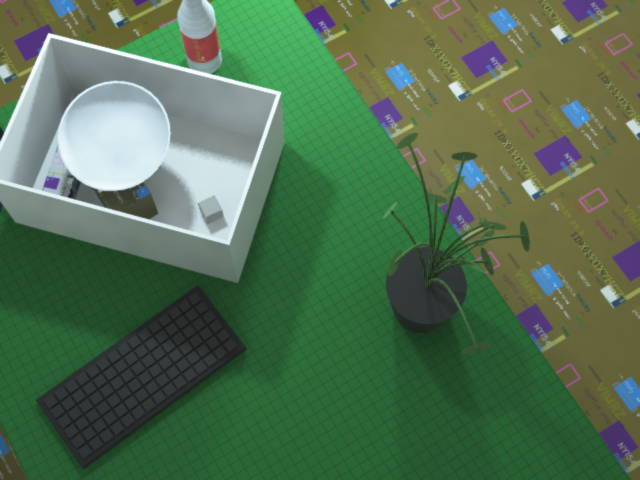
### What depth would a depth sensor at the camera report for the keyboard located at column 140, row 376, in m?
1.58 m

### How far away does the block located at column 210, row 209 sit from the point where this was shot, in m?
1.66 m

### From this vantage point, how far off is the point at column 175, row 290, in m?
1.64 m

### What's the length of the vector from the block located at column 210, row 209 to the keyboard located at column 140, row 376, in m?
0.29 m

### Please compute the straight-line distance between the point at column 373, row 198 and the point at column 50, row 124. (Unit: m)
0.55 m

